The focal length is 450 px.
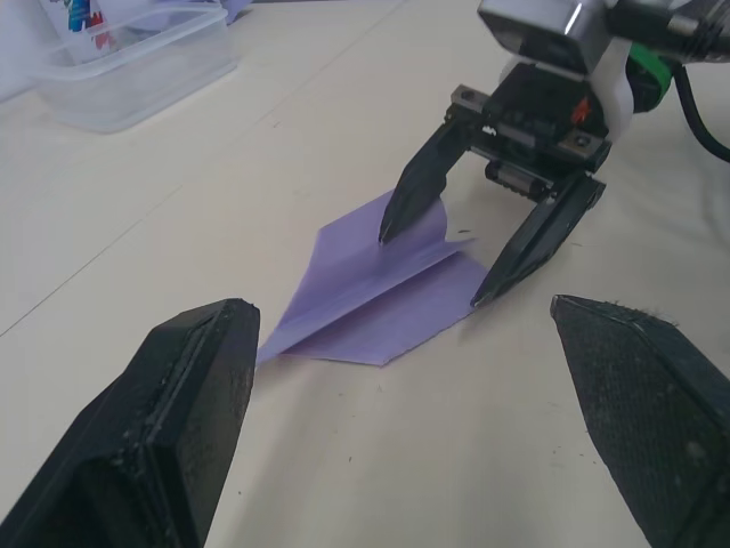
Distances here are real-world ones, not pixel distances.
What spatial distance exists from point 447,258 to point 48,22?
0.628 metres

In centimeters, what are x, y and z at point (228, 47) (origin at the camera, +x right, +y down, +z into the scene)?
(-16.0, -25.7, 52.0)

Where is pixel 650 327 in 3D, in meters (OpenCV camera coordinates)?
(0.047, 0.010, 0.074)

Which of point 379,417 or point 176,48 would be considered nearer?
point 379,417

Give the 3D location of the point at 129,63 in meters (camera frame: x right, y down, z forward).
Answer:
(-0.233, -0.202, 0.439)

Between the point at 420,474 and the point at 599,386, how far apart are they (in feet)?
0.325

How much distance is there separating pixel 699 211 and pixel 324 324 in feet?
0.703

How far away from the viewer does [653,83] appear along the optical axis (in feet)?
0.661

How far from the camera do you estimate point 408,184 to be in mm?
218

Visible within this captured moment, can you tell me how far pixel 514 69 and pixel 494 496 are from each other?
6.77 inches

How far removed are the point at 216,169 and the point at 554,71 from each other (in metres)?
0.269

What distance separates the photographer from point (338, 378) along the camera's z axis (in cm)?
19.9

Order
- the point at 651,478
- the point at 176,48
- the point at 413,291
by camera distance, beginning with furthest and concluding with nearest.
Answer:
the point at 176,48
the point at 413,291
the point at 651,478

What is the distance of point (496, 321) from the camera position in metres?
0.208

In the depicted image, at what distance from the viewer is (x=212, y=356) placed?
7.0 cm

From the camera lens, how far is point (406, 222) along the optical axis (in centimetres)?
22.2

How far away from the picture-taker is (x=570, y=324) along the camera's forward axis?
3.74 inches

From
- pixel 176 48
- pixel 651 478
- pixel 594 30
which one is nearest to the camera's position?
pixel 651 478

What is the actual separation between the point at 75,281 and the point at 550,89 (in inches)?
11.36

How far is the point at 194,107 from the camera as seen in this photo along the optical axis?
0.472m

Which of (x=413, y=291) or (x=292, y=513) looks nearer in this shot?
(x=292, y=513)

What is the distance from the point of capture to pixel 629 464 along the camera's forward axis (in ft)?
0.244

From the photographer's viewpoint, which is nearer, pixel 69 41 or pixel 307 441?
pixel 307 441
